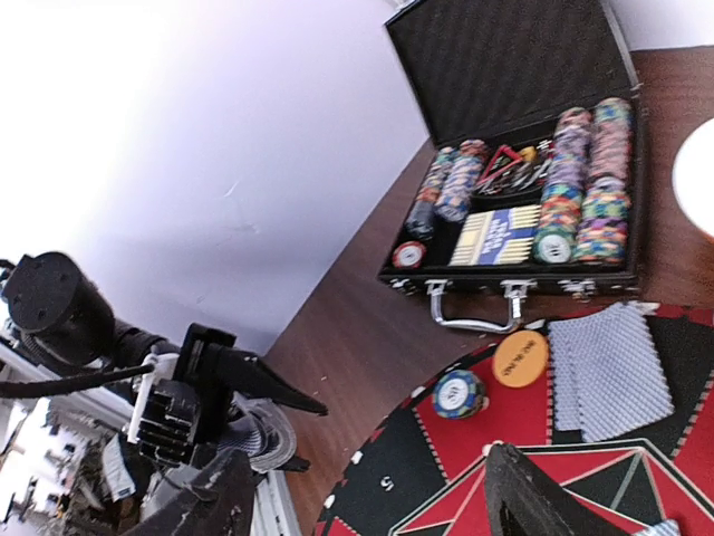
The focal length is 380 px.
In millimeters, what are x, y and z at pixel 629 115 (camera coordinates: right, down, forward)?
(244, -136, 268)

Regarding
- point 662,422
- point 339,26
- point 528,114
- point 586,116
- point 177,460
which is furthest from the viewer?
point 339,26

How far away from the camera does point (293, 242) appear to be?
692 millimetres

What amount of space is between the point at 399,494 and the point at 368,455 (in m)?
0.061

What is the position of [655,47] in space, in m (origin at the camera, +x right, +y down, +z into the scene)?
(0.361, -0.267, 0.316)

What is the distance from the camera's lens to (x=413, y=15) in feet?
1.429

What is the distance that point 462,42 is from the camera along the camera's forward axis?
0.411m

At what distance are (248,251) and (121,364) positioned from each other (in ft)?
1.495

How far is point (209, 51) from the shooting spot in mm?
540

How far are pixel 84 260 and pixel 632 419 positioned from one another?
2.559 ft

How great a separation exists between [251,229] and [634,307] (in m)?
0.597

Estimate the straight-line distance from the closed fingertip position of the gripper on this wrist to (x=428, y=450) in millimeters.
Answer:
233

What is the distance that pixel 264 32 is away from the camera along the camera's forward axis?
56.2 cm

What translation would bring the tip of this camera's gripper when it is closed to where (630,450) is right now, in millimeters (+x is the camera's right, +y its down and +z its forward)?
(164, 60, 81)

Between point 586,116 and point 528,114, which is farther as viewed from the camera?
point 528,114

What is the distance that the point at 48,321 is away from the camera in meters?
0.160

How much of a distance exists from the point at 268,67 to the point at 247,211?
25.9cm

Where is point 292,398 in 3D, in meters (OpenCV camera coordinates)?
(-0.046, 0.087, 0.235)

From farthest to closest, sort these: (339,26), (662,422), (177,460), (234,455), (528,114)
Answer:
(339,26) > (528,114) > (662,422) > (177,460) > (234,455)

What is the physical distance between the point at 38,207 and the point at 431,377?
69.3cm

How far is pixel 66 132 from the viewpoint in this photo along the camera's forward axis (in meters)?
0.484

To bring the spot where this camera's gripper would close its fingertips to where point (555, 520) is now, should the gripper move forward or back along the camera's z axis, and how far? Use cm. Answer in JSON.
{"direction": "back", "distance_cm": 3.8}

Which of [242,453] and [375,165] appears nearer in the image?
[242,453]

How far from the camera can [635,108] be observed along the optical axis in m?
0.270

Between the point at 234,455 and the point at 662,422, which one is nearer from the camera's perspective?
the point at 234,455

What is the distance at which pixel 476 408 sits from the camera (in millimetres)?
277

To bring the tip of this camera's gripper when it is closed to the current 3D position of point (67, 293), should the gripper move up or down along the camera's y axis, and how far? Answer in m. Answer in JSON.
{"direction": "up", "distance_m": 0.038}
